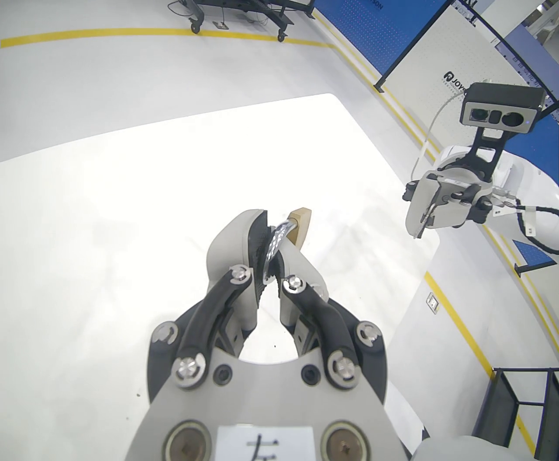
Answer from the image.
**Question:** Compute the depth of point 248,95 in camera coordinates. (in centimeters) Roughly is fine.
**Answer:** 157 centimeters

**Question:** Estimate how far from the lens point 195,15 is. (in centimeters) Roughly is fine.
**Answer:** 151 centimeters

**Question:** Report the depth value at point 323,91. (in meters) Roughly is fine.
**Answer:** 2.07 meters

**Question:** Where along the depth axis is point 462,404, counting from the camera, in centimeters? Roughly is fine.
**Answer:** 135 centimeters

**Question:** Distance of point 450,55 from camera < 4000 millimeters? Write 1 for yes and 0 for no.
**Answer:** 1

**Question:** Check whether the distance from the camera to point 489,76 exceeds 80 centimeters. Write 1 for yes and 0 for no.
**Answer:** 1

